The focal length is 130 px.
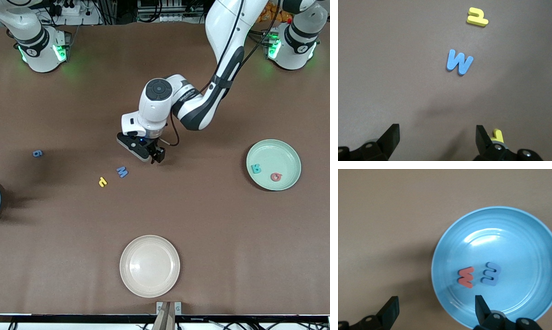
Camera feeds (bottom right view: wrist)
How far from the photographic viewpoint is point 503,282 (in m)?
0.215

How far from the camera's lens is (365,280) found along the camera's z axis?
0.759ft

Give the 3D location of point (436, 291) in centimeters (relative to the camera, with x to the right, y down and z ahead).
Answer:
(-1.4, 6.5, 20.3)

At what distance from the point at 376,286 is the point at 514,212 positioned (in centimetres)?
26.0

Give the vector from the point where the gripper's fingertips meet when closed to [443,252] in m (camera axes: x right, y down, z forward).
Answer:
(0.007, -0.057, 0.042)

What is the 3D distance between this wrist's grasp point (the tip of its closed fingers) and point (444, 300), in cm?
4.8

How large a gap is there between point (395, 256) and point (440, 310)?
0.125 m

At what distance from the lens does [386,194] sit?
21.8cm

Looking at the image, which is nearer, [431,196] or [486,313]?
[486,313]

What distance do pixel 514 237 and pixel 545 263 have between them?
62 mm

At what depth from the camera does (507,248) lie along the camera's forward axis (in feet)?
0.691

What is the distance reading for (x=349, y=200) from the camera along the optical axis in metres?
0.221

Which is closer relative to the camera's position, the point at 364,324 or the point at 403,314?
the point at 364,324

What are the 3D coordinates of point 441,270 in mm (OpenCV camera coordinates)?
(-6, 33, 210)

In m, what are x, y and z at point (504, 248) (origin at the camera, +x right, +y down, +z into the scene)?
(0.096, -0.002, 0.211)

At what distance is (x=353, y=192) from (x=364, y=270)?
13.7 cm

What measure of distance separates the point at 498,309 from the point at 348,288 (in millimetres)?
267

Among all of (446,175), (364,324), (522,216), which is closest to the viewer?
(364,324)

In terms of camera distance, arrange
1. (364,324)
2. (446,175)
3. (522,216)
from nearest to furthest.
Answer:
(364,324), (522,216), (446,175)

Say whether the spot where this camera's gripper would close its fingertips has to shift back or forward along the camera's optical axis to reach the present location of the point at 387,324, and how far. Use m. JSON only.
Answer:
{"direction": "back", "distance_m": 0.045}

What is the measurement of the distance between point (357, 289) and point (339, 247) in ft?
0.264

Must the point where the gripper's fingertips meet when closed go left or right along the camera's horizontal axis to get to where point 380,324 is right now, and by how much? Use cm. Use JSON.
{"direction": "left", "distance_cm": 3.7}

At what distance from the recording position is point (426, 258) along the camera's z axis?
0.224 metres

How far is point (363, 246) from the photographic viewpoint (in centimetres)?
22.6

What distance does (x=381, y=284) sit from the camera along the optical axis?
23.1 centimetres

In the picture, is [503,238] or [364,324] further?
[503,238]

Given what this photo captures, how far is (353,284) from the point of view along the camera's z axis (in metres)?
0.233
